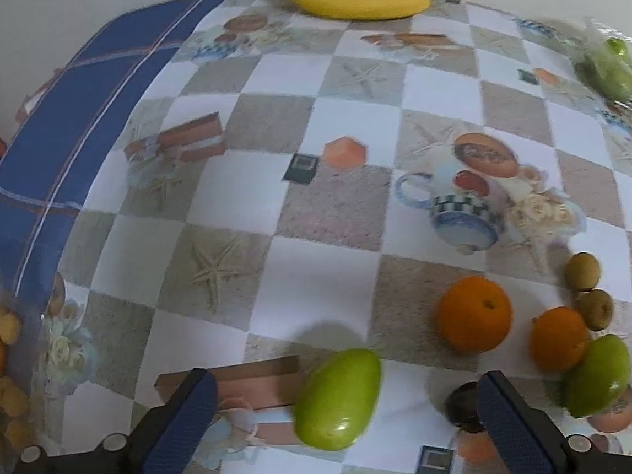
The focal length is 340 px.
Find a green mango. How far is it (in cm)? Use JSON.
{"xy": [333, 410], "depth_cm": 14.4}
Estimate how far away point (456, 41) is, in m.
0.277
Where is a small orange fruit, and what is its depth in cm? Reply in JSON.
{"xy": [474, 313], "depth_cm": 15.7}
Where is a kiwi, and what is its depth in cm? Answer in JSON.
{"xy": [581, 271], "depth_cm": 17.8}
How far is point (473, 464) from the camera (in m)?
0.160
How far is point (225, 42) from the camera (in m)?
0.282
